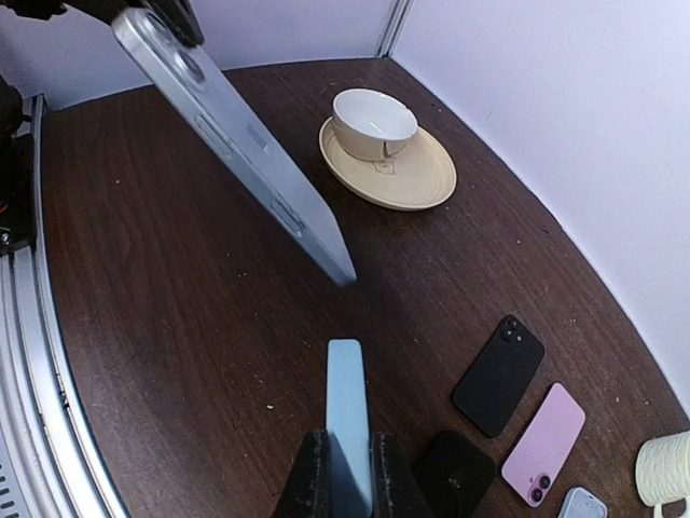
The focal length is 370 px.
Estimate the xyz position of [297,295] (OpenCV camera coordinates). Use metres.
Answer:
(-0.053, 0.039, 0.357)

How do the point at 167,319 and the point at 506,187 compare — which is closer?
the point at 167,319

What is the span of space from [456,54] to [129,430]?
2.563 feet

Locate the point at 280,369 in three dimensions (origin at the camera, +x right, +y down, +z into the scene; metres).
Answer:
(-0.062, 0.101, 0.311)

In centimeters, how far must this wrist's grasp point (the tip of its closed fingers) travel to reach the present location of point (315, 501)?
3.1

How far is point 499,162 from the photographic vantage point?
2.010 ft

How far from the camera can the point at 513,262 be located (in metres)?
0.474

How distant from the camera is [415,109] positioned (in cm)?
62.7

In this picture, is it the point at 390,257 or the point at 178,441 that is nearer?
the point at 178,441

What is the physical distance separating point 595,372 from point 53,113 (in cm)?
87.0

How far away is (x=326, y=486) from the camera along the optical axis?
0.068 meters

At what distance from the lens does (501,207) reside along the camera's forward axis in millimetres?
537

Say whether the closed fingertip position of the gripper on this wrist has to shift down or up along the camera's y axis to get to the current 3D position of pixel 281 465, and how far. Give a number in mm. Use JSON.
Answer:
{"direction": "down", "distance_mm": 118}

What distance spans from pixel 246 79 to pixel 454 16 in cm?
42.5

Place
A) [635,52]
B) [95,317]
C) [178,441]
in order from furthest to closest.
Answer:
[635,52] → [95,317] → [178,441]

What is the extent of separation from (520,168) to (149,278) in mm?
621

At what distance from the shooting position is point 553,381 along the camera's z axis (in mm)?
382

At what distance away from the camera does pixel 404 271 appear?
412 mm

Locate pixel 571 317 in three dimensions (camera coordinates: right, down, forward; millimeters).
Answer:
(316, 88, 451)

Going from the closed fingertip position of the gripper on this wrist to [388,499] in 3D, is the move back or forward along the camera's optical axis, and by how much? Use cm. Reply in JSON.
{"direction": "back", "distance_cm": 2.8}

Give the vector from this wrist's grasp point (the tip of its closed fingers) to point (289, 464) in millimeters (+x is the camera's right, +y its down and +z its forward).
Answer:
(-52, 118, 175)

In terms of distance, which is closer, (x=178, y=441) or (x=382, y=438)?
(x=382, y=438)

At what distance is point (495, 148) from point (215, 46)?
21.71 inches

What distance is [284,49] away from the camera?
0.626 metres

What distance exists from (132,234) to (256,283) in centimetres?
14.6

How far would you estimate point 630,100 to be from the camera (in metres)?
0.413

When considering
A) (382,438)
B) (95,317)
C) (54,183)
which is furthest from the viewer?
(54,183)
